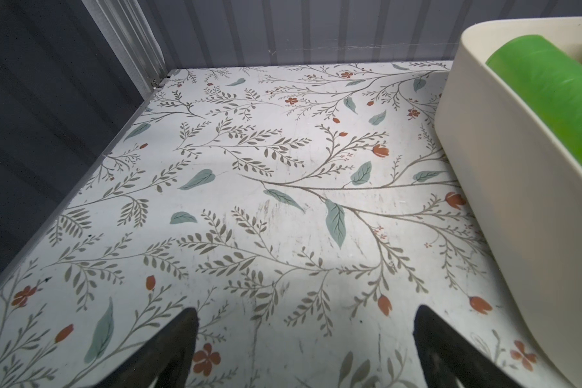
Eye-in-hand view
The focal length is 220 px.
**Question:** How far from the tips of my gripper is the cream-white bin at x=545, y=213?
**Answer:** 0.121 meters.

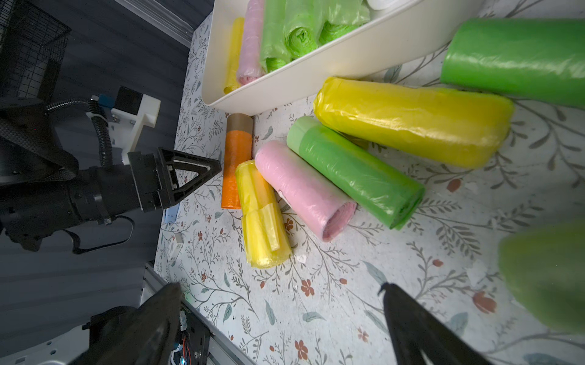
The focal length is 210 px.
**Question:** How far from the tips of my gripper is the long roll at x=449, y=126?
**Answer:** 0.149 meters.

